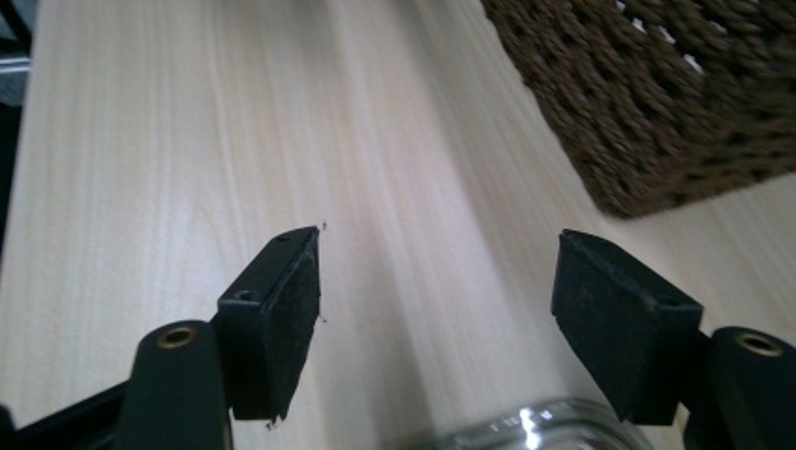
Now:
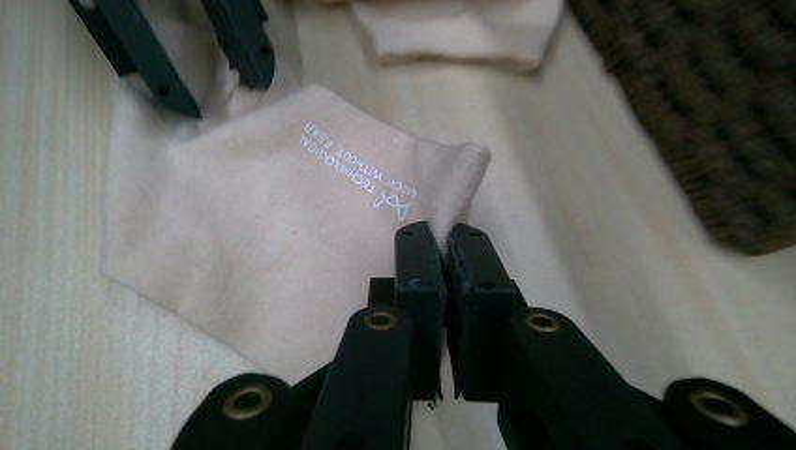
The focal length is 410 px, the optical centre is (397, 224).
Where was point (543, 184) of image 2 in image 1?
[468, 169]
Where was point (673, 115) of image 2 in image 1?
[566, 114]
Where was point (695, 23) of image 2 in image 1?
[572, 45]
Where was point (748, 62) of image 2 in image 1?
[603, 73]
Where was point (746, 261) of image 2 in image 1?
[624, 224]
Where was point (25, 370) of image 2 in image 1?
[71, 297]
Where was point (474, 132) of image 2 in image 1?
[415, 130]
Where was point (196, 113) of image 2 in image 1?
moved
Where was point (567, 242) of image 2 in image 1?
[484, 211]
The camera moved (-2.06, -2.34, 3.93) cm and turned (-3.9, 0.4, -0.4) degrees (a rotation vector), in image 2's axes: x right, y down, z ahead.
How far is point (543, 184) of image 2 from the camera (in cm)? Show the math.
Same point in image 1: (468, 169)
Lens distortion: small
Corrected for the turn = (468, 169) rotated by (3.9, -0.4, 0.4) degrees = (466, 141)
Shift in x = 466 - 543 = -77 px
Pixels from centre = 466 - 397 = 69 px
Depth = (focal length · move right - pixels from centre · move ahead) / shift = (410 · (-2.06) - 69 · 3.93) / (-77) = (-844.6 - 271.17) / (-77) = -1115.77 / (-77) = 14.5 cm
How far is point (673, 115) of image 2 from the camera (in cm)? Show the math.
Same point in image 1: (566, 114)
Lens distortion: small
Corrected for the turn = (566, 114) rotated by (3.9, -0.4, 0.4) degrees = (567, 85)
Shift in x = 567 - 673 = -106 px
Pixels from centre = 567 - 397 = 170 px
Depth = (focal length · move right - pixels from centre · move ahead) / shift = (410 · (-2.06) - 170 · 3.93) / (-106) = (-844.6 - 668.1) / (-106) = -1512.7 / (-106) = 14.3 cm
